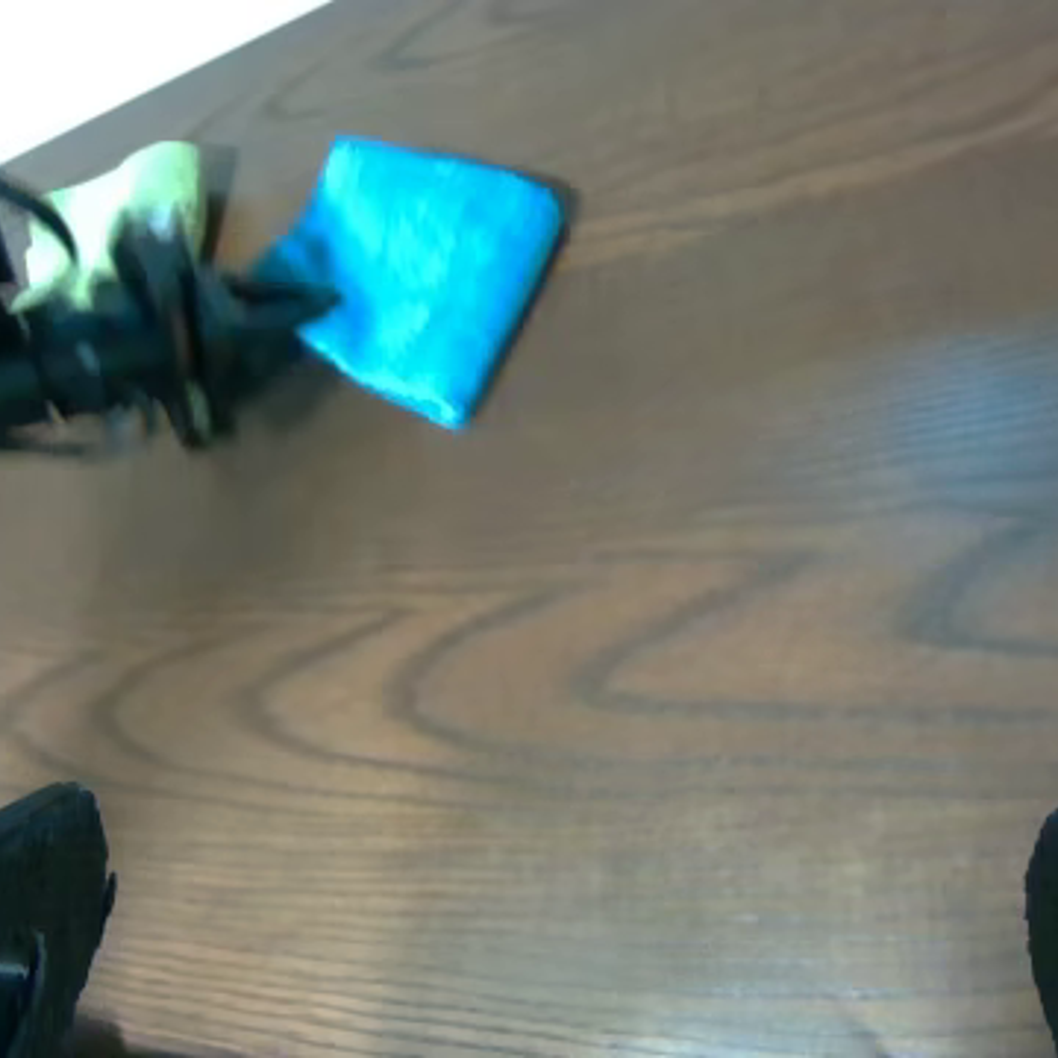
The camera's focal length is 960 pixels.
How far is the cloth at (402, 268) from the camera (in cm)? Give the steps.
Physical size ≈ 13.1 cm
Edge pixels: (348, 374), (459, 160)
Size in the image = √((459 - 348)² + (374 - 160)²) = 241 px
Distance = focal length · physical size / size in the image = 960 · 13.1 / 241 = 52.2 cm
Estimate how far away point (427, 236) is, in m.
0.504
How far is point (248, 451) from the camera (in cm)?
57.2
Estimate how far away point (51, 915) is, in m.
0.086
